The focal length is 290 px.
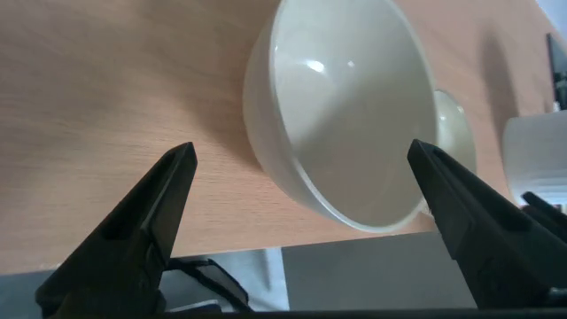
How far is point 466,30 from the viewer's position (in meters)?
0.44

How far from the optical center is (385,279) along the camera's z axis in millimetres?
640

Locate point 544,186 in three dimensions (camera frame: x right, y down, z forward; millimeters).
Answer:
(392, 35, 429)

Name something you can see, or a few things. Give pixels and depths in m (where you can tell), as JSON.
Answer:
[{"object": "bowl", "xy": [341, 115]}, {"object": "white ribbed vessel", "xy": [534, 148], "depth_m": 0.438}]

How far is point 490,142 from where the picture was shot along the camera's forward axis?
1.438 ft

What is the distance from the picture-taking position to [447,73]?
37.0 cm

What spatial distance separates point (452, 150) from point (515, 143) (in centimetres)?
22.5

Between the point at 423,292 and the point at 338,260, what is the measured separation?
231 millimetres

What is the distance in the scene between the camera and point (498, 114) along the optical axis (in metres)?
0.49

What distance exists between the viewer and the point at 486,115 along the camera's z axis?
1.457ft

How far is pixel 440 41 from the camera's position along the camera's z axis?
371mm

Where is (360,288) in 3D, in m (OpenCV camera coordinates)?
(0.187, 0.308, 0.705)

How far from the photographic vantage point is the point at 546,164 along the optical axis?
42.2 cm
